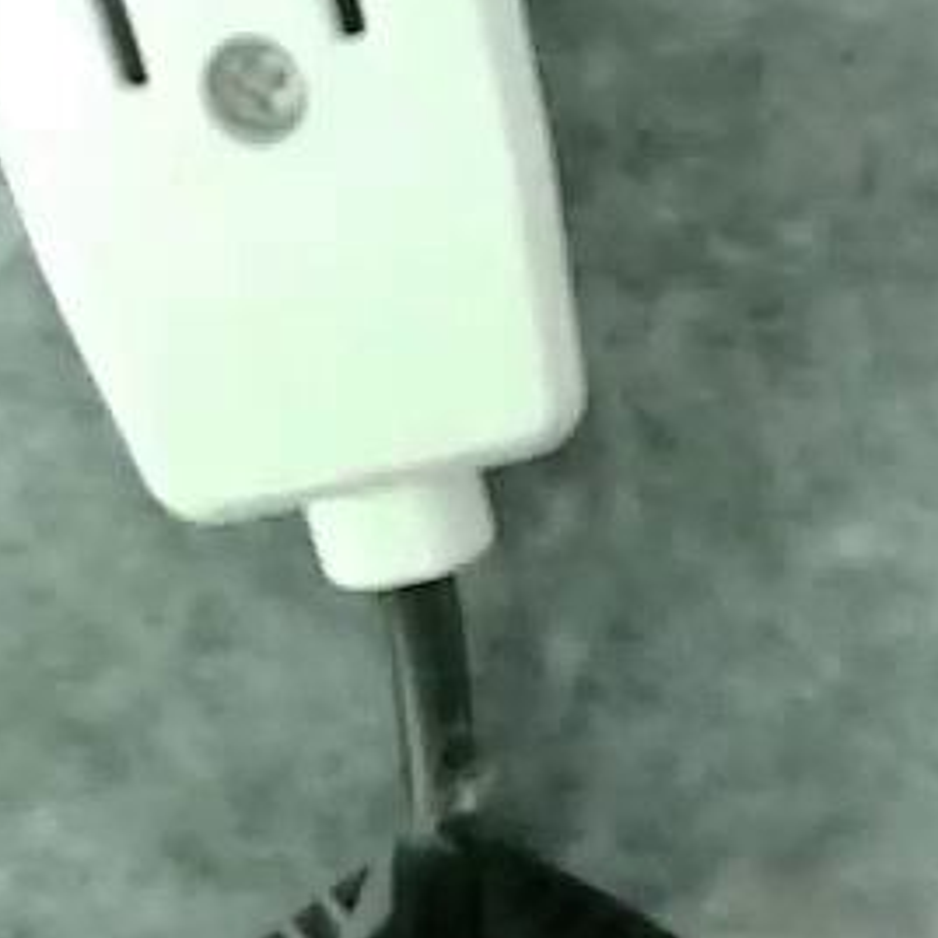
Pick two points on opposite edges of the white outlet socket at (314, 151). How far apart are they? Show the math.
Physical span ≈ 2.9 cm
Endpoints: (23, 211), (541, 105)
Span in pixels = √((541 - 23)² + (211 - 105)²) = 529 px
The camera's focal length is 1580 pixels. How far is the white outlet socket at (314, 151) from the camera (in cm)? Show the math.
Depth = focal length × physical span / span in pixels = 1580 × 2.9 / 529 = 8.7 cm
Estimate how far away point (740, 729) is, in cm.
12.0
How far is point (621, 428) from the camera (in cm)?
11.5
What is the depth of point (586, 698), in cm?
11.9
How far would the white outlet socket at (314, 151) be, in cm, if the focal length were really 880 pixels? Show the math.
Depth = focal length × physical span / span in pixels = 880 × 2.9 / 529 = 4.8 cm
